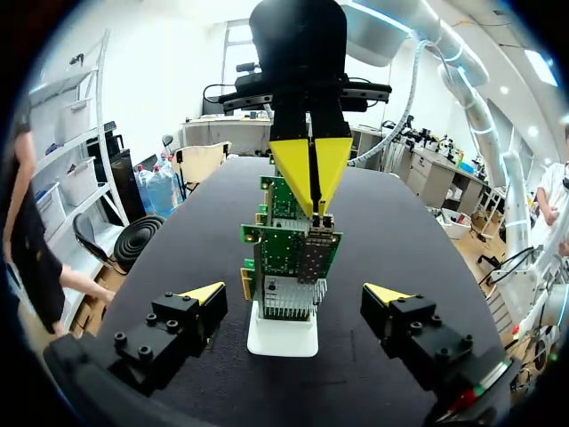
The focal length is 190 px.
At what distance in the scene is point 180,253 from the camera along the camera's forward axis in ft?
0.89

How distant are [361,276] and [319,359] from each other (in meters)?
0.15

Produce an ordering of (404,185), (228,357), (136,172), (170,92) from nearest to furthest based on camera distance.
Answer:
(228,357)
(404,185)
(136,172)
(170,92)

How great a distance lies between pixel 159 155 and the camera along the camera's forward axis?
1.93 metres

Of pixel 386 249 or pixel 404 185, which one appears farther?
pixel 404 185

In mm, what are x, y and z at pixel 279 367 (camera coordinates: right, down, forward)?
(-15, 163, 154)

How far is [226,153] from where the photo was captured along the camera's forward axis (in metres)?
1.39

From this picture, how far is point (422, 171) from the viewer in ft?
5.24

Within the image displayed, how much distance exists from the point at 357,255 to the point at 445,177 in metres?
2.00

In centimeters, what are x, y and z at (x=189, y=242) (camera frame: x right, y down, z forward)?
(-18.4, 4.4, 29.5)

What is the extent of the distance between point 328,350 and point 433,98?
3.55 meters

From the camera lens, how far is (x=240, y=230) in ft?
1.10

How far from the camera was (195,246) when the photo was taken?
288mm

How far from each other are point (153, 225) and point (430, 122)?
363.3 cm

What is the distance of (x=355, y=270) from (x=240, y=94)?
281 millimetres

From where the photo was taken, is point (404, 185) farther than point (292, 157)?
Yes

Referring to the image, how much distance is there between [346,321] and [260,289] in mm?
136

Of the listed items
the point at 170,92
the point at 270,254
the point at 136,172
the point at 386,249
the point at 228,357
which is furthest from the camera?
the point at 170,92

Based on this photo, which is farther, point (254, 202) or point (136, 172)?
point (136, 172)

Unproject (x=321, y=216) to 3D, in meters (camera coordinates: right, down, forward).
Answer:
(0.015, 0.000, 0.099)

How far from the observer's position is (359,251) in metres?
0.32

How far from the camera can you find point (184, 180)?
1.32 m

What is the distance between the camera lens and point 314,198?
10.2 centimetres
